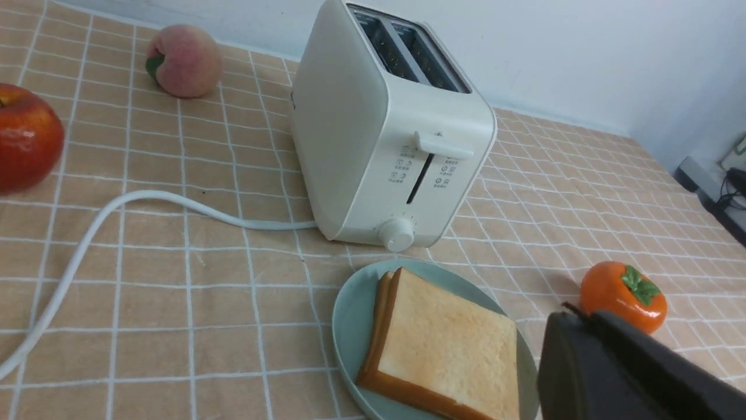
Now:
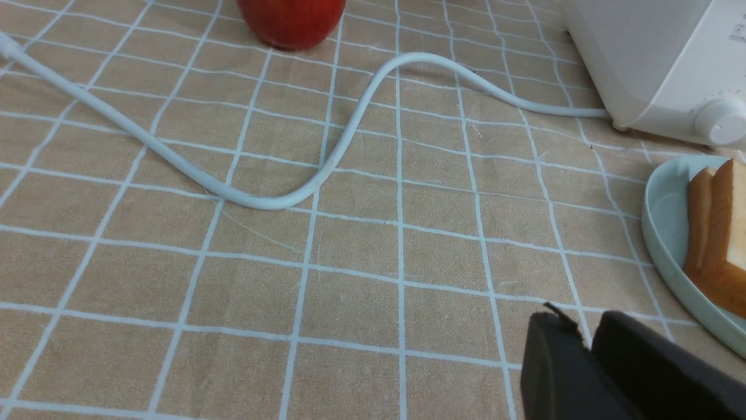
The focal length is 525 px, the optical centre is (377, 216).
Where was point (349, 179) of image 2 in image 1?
[61, 339]
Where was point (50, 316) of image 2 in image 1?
out of view
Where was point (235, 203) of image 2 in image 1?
out of view
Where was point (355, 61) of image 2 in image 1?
[79, 196]
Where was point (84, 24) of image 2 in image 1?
out of view
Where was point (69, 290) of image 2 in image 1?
out of view
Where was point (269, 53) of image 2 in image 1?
out of view
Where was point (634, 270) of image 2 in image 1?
[323, 376]
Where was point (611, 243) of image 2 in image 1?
[308, 354]
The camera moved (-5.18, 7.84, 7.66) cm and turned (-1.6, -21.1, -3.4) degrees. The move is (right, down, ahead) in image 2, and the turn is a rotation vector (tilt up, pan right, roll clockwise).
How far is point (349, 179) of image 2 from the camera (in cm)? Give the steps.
In image 1: (61, 339)
Lens distortion: small
Without the rotation = (61, 339) rotated by (1.6, 21.1, 3.4) degrees = (281, 297)
Disparity in y = 297 - 179 = 118 px
Pixels from centre = 297 - 216 = 81 px
Depth = (focal length * move down - pixels from centre * move ahead) / disparity = (525 * 7.84 - 81 * 7.66) / 118 = (4116 - 620.46) / 118 = 3495.54 / 118 = 29.6 cm
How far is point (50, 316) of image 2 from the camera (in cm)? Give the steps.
In image 1: out of view, so can't triangulate
Depth by eye: about 19.4 cm
